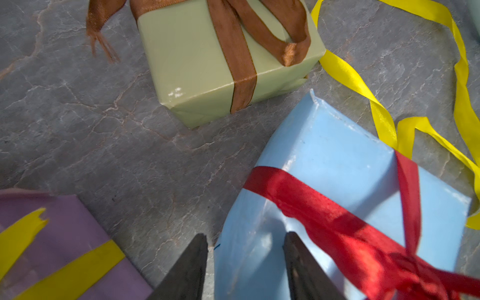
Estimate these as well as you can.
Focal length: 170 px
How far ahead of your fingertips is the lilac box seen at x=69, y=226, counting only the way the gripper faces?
2.4 cm
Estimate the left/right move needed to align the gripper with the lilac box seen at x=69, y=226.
12.7 cm left
